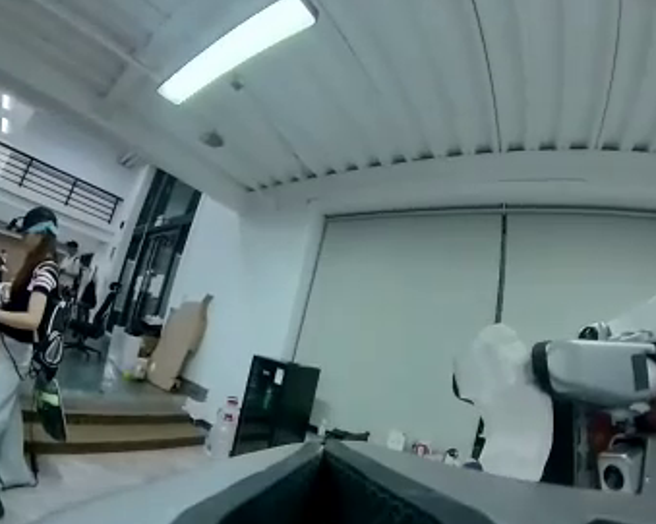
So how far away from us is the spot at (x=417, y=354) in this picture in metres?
2.26 metres.
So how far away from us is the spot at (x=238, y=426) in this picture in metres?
1.99 metres.
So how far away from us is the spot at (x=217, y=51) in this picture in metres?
1.38 metres.
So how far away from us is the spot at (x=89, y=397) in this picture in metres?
2.08 metres.
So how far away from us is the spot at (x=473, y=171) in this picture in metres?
2.24 metres.
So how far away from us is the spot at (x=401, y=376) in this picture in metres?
2.26 metres.
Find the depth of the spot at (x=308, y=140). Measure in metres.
2.56 metres.
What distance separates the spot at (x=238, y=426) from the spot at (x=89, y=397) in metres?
1.55 metres.
